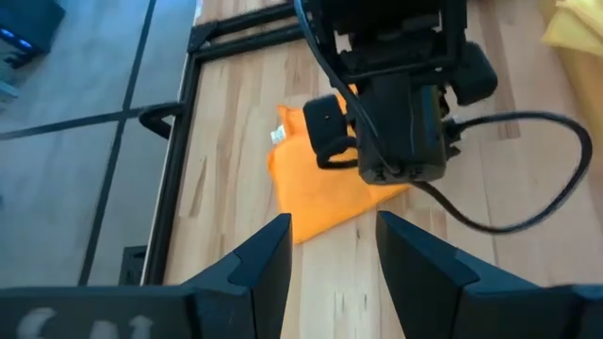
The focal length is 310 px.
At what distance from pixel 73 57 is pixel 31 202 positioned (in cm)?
123.4

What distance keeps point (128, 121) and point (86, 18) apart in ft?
4.677

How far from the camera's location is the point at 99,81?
2272 mm

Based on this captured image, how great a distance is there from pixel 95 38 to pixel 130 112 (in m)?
1.015

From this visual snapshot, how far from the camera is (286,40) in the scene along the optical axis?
0.519 metres

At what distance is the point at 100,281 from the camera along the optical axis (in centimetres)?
166.2

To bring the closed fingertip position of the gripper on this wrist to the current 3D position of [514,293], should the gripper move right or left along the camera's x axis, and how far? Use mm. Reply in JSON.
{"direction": "right", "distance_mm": 21}

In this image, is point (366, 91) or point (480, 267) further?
point (366, 91)

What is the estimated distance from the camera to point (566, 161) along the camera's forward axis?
32.2 cm

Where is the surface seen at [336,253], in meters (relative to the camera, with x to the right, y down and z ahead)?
(0.041, 0.101, 0.382)

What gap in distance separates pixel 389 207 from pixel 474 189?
9.7cm

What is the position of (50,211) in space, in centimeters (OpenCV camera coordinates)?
(-169.4, 25.8, 201.4)

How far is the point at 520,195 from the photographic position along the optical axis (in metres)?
0.328

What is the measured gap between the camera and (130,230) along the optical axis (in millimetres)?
1692

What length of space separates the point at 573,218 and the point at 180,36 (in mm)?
2319

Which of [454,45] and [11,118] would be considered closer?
[454,45]

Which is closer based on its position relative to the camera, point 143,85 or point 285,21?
point 285,21

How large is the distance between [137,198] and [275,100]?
157.7 centimetres

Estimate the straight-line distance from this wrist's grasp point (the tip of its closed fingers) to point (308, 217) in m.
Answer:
0.293

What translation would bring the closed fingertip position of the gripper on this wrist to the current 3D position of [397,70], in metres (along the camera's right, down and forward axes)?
(0.047, -0.082, 0.077)

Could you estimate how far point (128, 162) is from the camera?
6.141ft

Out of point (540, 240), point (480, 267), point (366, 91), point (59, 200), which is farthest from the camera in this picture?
point (59, 200)

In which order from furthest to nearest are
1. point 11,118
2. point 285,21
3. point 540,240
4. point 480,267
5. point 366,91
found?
point 11,118, point 285,21, point 540,240, point 366,91, point 480,267

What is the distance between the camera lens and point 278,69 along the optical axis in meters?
0.511

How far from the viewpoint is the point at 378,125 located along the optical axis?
0.189 metres

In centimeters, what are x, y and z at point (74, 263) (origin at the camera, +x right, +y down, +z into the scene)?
(-135.3, 53.4, 178.0)

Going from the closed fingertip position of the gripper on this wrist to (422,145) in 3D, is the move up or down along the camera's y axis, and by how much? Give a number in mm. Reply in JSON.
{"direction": "up", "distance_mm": 36}
